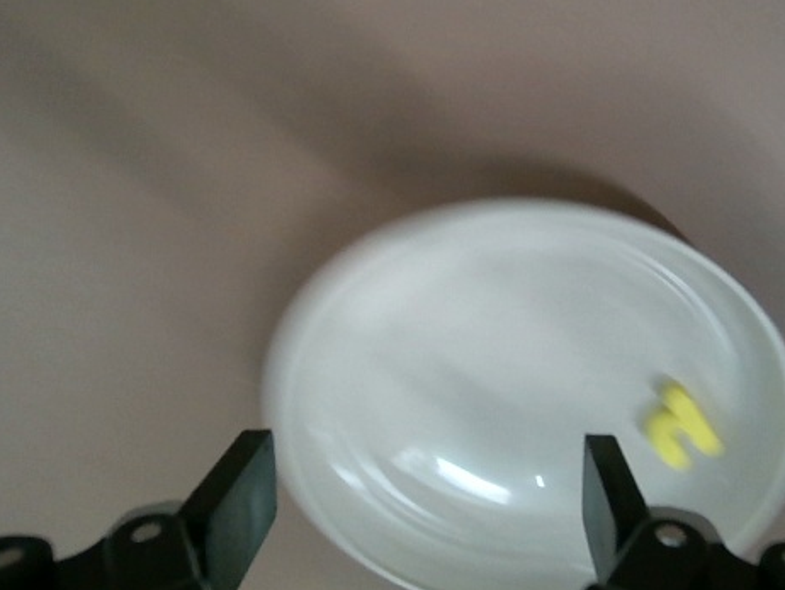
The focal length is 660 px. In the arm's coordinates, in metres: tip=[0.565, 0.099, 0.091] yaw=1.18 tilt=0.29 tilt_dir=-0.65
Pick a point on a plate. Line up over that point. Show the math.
Plate: pixel (444, 369)
Going straight down, the gripper lands at: (462, 289)
Error right in the picture ≈ -0.008 m
Error up in the picture ≈ -0.037 m
Picture right, in the arm's axes = (cos(yaw), sin(yaw)) = (cos(1.18), sin(1.18)) = (0.381, 0.925)
Picture up, in the arm's axes = (-sin(yaw), cos(yaw)) = (-0.925, 0.381)
Move = error right × picture right + error up × picture up = -0.008 × (0.381, 0.925) + (-0.037) × (-0.925, 0.381) = (0.031, -0.021) m
Target = tip + move = (0.565, 0.099) + (0.031, -0.021) = (0.596, 0.078) m
Length of the move = √(0.031² + (-0.021)²) = 0.037 m
Lined up before moving (within 0.02 m)? 0.037 ≥ 0.02, so no
